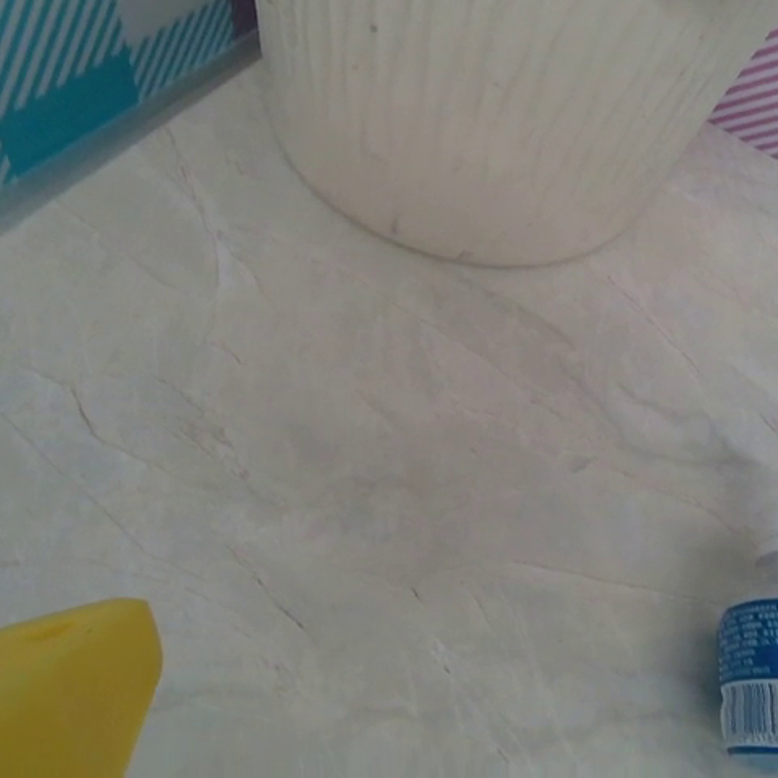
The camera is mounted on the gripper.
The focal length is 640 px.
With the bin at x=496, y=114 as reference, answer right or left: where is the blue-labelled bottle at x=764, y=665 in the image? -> right
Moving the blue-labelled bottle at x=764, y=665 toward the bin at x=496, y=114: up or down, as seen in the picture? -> up
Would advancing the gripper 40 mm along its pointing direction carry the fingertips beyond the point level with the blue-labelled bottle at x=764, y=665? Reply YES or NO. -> NO
